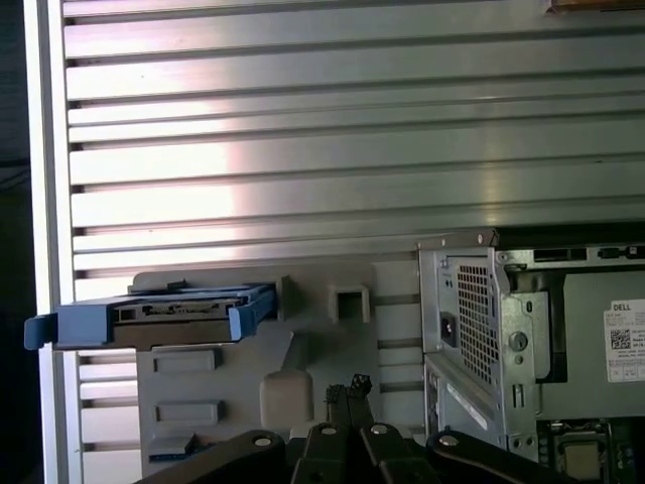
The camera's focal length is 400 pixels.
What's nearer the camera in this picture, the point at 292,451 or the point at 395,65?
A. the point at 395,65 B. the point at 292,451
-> B
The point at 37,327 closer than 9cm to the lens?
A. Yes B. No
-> B
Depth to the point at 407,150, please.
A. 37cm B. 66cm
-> A
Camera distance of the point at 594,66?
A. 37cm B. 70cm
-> A
